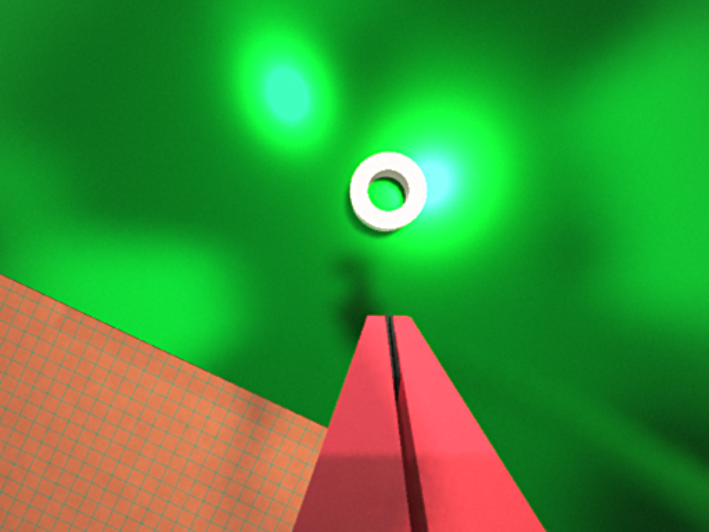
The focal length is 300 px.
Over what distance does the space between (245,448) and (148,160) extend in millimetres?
1176

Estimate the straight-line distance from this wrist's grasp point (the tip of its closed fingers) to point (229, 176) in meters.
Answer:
0.205

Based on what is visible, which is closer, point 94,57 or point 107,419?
point 94,57

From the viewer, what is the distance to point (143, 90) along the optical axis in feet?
0.805

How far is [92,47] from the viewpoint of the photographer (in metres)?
0.245

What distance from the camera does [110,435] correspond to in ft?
3.665

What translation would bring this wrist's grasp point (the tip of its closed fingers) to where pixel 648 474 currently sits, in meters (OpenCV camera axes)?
(0.227, 0.148, 0.146)

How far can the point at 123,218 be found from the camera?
24.6 centimetres

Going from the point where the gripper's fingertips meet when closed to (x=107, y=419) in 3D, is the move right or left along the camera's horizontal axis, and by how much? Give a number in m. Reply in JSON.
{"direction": "left", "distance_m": 0.916}

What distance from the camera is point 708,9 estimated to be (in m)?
0.246

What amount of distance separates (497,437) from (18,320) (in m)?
1.602

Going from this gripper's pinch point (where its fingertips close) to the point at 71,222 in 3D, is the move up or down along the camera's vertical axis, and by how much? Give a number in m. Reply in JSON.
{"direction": "up", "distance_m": 0.056}

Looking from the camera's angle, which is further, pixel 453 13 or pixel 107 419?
pixel 107 419

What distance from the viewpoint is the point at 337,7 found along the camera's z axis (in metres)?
0.246

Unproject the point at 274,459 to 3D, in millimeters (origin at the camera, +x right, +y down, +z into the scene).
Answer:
(-292, 708, 1118)

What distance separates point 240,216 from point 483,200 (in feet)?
0.646

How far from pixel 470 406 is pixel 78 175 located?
0.367 meters

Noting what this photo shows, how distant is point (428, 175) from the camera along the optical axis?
0.246 m

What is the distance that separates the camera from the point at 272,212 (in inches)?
9.68

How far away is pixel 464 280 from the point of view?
246 mm

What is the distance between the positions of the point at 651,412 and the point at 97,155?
492 mm

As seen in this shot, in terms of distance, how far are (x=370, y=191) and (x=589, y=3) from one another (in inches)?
9.17

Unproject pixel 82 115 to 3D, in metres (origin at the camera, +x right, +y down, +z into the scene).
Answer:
(-0.219, -0.121, 0.245)

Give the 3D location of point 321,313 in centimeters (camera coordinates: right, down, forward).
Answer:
(-2.6, 3.9, 24.6)
